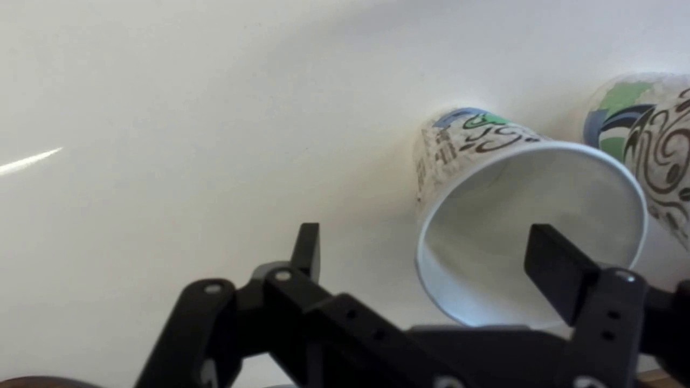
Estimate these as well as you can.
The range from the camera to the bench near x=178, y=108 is 24.2 cm.
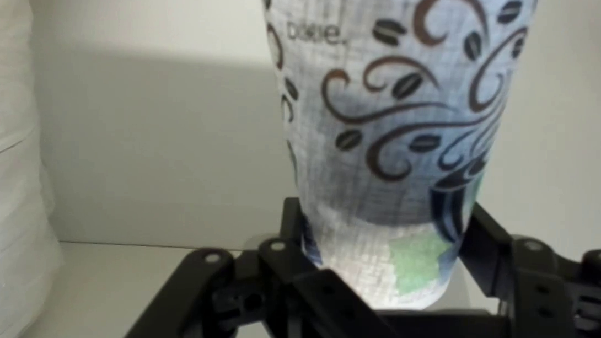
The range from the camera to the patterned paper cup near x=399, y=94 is 9.0 cm.
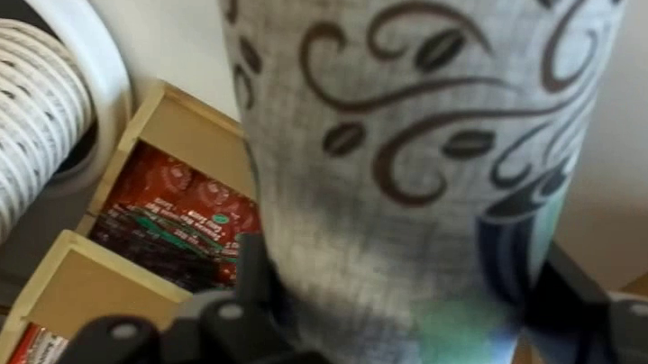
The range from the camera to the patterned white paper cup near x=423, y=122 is 10.8 cm.
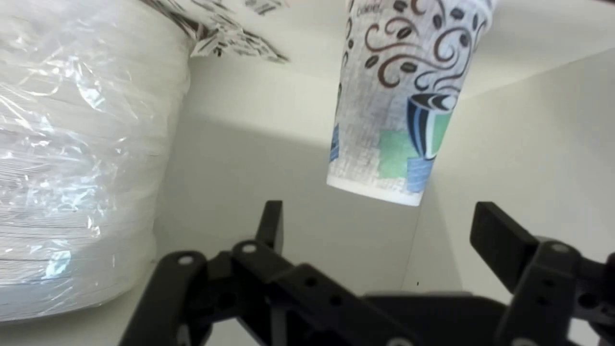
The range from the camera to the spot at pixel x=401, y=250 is 48.6 cm.
